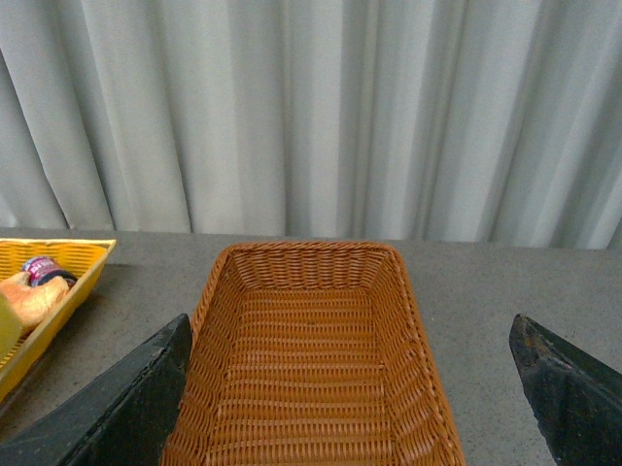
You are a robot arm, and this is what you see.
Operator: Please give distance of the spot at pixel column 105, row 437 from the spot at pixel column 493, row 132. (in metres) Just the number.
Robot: 0.649
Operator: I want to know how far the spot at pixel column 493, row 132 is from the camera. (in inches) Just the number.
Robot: 23.5
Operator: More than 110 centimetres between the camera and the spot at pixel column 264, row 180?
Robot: No
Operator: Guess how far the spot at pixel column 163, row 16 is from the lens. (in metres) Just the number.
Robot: 0.536
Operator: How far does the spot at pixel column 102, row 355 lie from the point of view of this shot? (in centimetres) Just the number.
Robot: 45.1
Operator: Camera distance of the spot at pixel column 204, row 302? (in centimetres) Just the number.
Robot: 44.0
